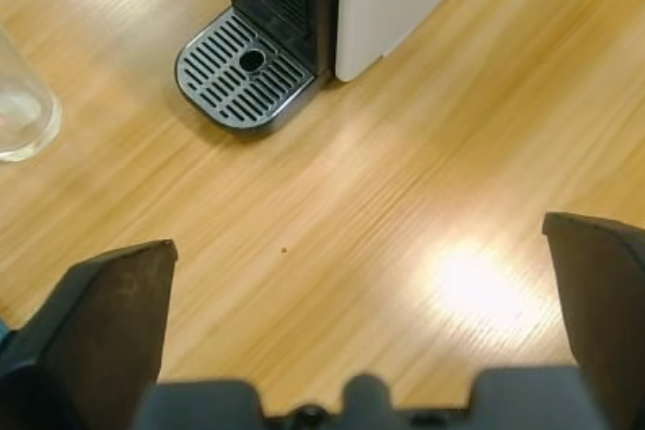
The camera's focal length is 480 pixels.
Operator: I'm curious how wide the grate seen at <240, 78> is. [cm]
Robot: 8.1 centimeters
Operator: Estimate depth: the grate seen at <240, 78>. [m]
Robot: 0.344 meters
